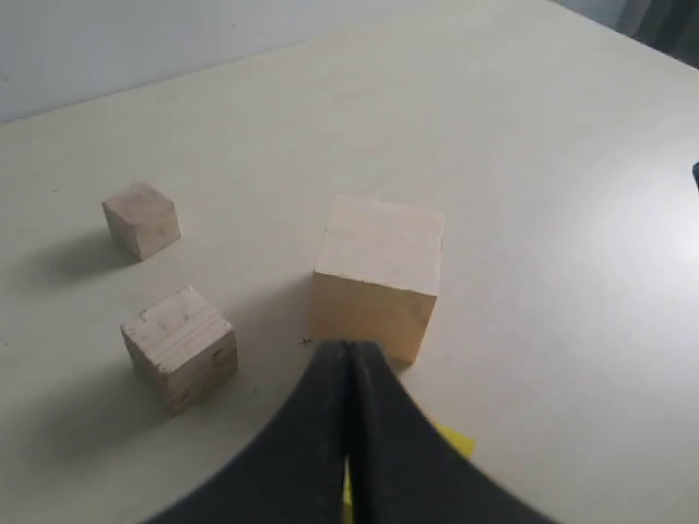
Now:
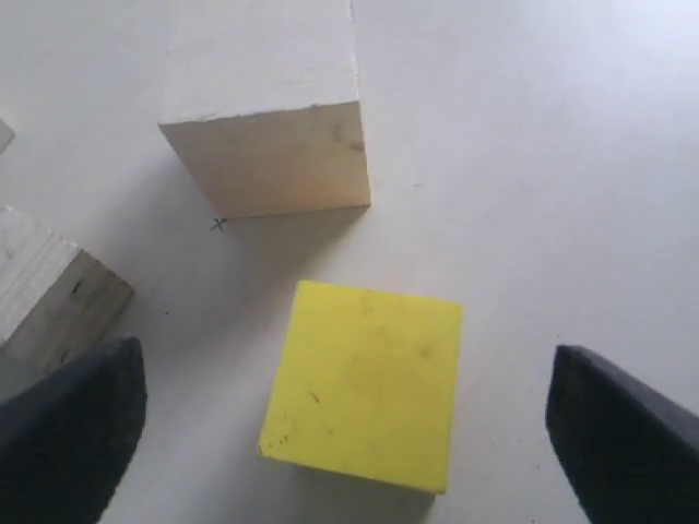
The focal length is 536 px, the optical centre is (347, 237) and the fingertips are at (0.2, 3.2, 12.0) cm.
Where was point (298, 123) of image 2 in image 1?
[396, 297]
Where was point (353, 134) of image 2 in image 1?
[425, 314]
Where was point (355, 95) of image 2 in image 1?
[435, 292]
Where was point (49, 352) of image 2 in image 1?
[181, 390]
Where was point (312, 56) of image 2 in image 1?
[414, 261]
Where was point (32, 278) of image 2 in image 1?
[198, 337]
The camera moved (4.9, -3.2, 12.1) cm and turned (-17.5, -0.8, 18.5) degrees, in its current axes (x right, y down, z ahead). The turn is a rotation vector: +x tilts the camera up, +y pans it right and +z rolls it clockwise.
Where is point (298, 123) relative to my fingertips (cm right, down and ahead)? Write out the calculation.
In image 1: (396, 297)
Lens distortion: small
Corrected for the turn = (396, 297) rotated by (17.5, 0.8, -18.5) degrees = (394, 114)
Shift in x = 394 - 298 = 96 px
Pixels from centre = 394 - 347 = 47 px
Depth = (focal length · move right - pixels from centre · move ahead) / shift = (536 · 4.9 - 47 · 12.1) / 96 = (2626.4 - 568.7) / 96 = 2057.7 / 96 = 21.4 cm
Right of the camera = (x - centre x) · depth / focal length = (298 - 347) · 21.4 / 536 = -2.0 cm
Down from the camera = (y - centre y) · depth / focal length = (123 - 237) · 21.4 / 536 = -4.6 cm
Offset = (right, down, depth) - fingertips = (-2.0, -4.6, 21.4) - (0.2, 3.2, 12.0) = (-2.2, -7.8, 9.4) cm
Between the fingers? no
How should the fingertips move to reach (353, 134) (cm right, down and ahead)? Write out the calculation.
In image 1: (425, 314)
Lens distortion: small
Corrected for the turn = (425, 314) rotated by (17.5, 0.8, -18.5) degrees = (427, 121)
Shift in x = 427 - 353 = 74 px
Pixels from centre = 427 - 347 = 80 px
Depth = (focal length · move right - pixels from centre · move ahead) / shift = (536 · 4.9 - 80 · 12.1) / 74 = (2626.4 - 968) / 74 = 1658.4 / 74 = 22.4 cm
Right of the camera = (x - centre x) · depth / focal length = (353 - 347) · 22.4 / 536 = 0.3 cm
Down from the camera = (y - centre y) · depth / focal length = (134 - 237) · 22.4 / 536 = -4.3 cm
Offset = (right, down, depth) - fingertips = (0.3, -4.3, 22.4) - (0.2, 3.2, 12.0) = (0.1, -7.5, 10.4) cm
Between the fingers? no
